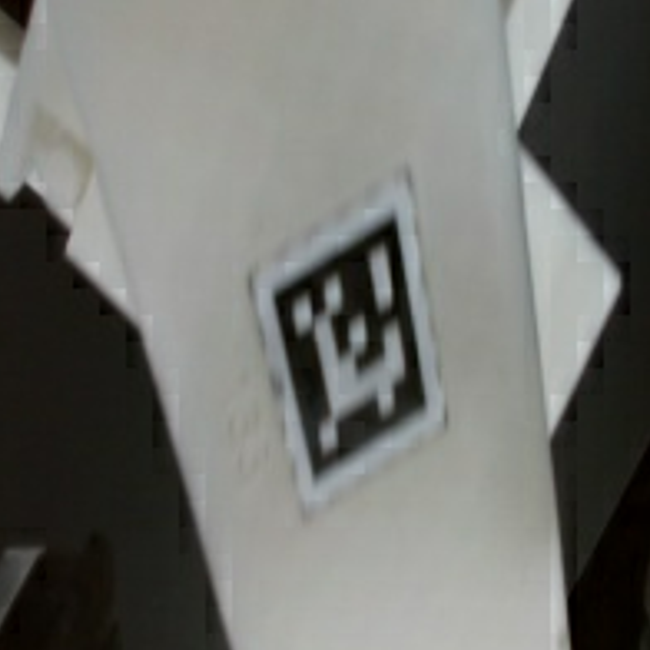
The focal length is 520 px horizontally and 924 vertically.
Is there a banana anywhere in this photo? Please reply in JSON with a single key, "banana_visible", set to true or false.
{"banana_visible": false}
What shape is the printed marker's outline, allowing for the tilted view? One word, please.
Square
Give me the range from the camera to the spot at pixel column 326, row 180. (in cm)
7.7 cm.
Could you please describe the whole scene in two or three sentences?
A long, pale panel runs from the top to the bottom of the view, with a black-and-white square-patterned marker stuck on it. Other pale, angular pieces stick out from behind it on both sides. The background is mostly dark, and the picture is rather blurry.
